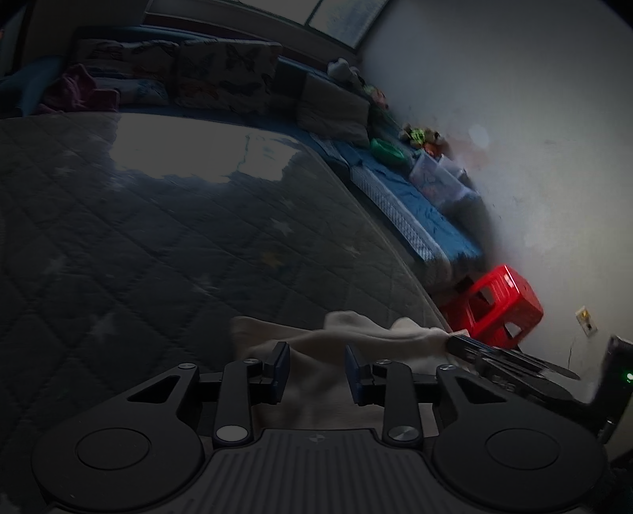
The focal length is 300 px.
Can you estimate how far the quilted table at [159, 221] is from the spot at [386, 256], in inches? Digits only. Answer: 11
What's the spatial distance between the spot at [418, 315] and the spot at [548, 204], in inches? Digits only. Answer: 66
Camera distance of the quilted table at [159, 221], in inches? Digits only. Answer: 9
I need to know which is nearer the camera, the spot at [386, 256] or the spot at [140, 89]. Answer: spot at [386, 256]
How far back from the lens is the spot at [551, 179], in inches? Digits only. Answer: 50
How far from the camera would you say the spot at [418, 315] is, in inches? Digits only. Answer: 13
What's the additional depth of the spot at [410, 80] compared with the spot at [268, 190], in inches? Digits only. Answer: 62
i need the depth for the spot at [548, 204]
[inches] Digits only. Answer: 52
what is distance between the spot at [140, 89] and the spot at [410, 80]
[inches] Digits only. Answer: 79
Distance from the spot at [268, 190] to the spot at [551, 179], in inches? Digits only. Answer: 71
